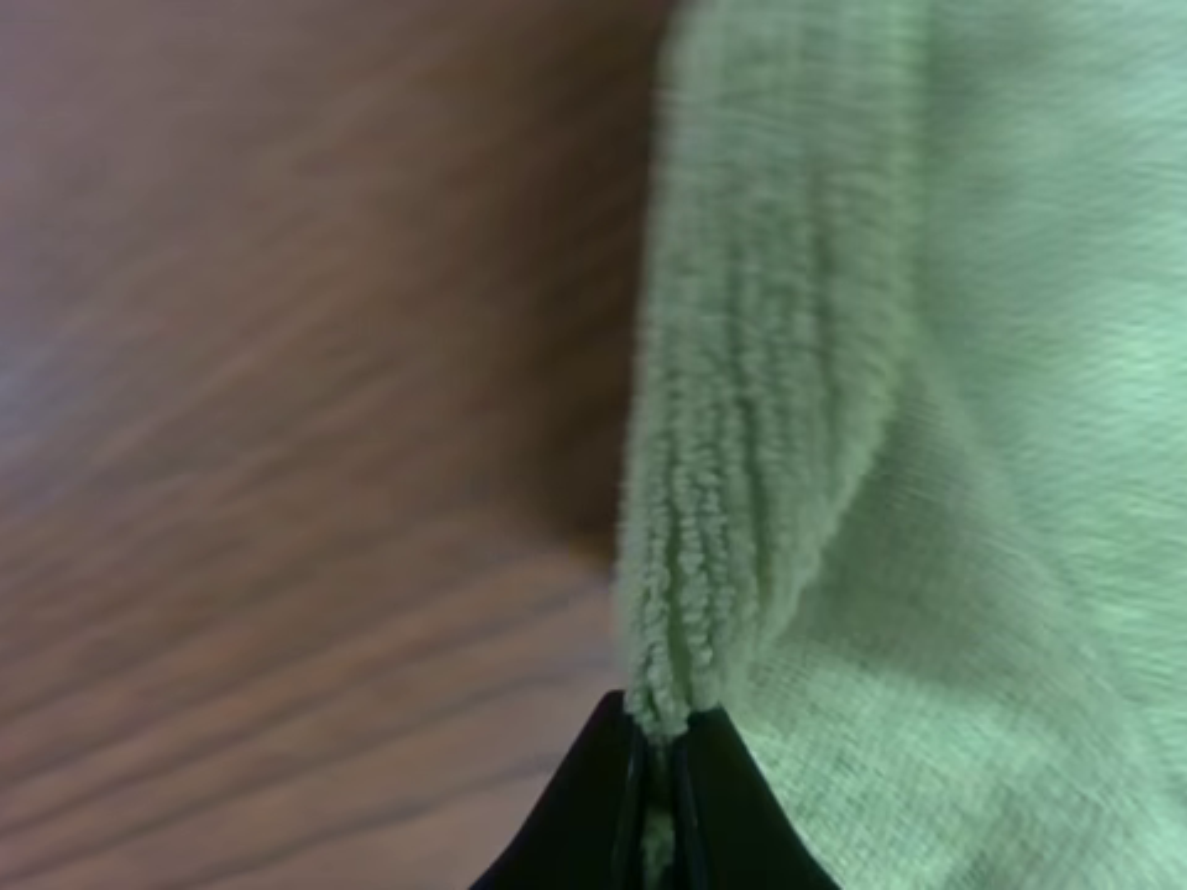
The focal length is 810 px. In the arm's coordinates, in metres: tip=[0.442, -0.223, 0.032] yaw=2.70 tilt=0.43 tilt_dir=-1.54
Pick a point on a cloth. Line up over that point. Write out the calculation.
Cloth: pixel (1029, 555)
Where the gripper would land: (695, 639)
Offset right in the picture ≈ 0.048 m
Offset up in the picture ≈ 0.018 m
Picture right, in the arm's axes = (cos(yaw), sin(yaw)) = (cos(2.70), sin(2.70)) = (-0.904, 0.427)
Picture up, in the arm's axes = (-sin(yaw), cos(yaw)) = (-0.427, -0.904)
Move = offset right * picture right + offset up * picture up = 0.048 * (-0.904, 0.427) + 0.018 * (-0.427, -0.904) = (-0.051, 0.004) m
Goal = tip + move = (0.442, -0.223) + (-0.051, 0.004) = (0.391, -0.219) m
Distance to move = sqrt((-0.051)^2 + 0.004^2) = 0.051 m
Lined up before the move (within 0.02 m)? 0.051 >= 0.02, so no
